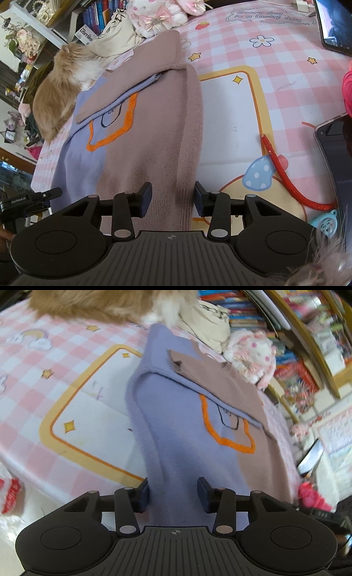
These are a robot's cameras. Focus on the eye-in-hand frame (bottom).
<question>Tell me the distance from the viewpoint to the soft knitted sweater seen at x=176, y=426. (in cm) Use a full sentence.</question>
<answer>The estimated depth of the soft knitted sweater seen at x=176, y=426 from the camera is 20.0 centimetres.</answer>
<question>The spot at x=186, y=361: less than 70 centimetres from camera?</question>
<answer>Yes</answer>
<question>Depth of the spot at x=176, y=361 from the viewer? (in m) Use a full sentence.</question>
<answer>In camera coordinates, the spot at x=176, y=361 has a depth of 0.253 metres.</answer>
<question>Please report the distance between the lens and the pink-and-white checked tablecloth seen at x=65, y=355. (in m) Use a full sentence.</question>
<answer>Seen from the camera, the pink-and-white checked tablecloth seen at x=65, y=355 lies at a depth of 0.167 metres.</answer>
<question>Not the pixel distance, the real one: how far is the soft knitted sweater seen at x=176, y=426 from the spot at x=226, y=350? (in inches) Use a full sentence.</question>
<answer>A string stretched from the soft knitted sweater seen at x=176, y=426 to the spot at x=226, y=350 would measure 17.0 inches.</answer>
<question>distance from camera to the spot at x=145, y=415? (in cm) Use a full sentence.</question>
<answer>The z-distance from the camera to the spot at x=145, y=415 is 18.7 centimetres.</answer>
